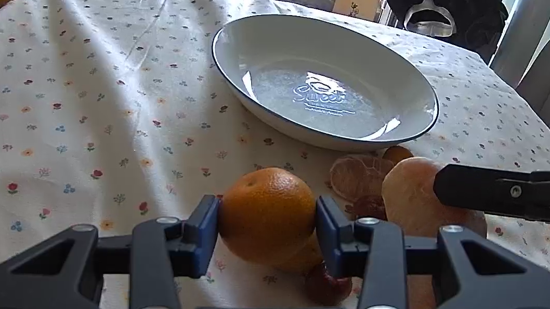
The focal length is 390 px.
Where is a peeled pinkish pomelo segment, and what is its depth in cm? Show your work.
Position in the image: (355, 177)
Edges: (354, 201), (365, 155)
Size in pixels = √((365 − 354)² + (201 − 155)²) = 47 px
Physical size ≈ 3.3 cm
Distance from the camera = focal length × physical size ÷ size in pixels = 390 × 3.3 ÷ 47 = 27.4 cm
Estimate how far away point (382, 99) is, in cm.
36.3
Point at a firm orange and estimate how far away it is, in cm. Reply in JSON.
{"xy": [266, 214], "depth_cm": 12.7}
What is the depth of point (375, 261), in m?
0.08
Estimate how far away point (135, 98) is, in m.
0.28
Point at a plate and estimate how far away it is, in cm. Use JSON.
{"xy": [326, 85], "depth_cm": 37.1}
